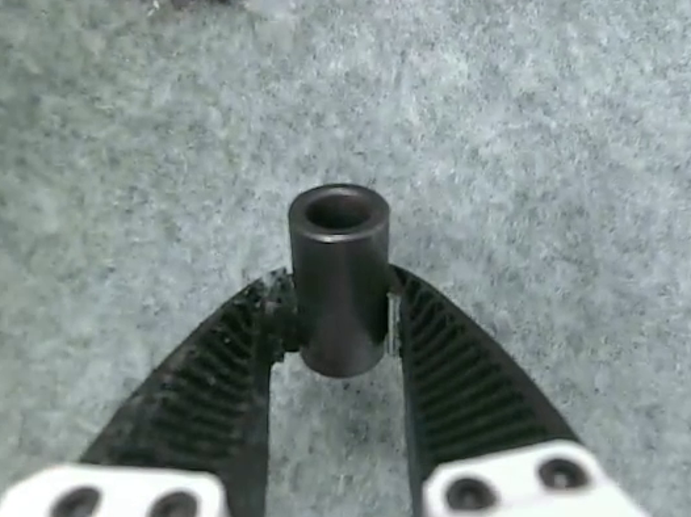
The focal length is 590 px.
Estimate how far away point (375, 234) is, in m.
0.112
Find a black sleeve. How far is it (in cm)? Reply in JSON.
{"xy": [339, 272], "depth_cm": 11.3}
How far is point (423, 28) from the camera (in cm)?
17.3
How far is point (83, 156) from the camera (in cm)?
14.2
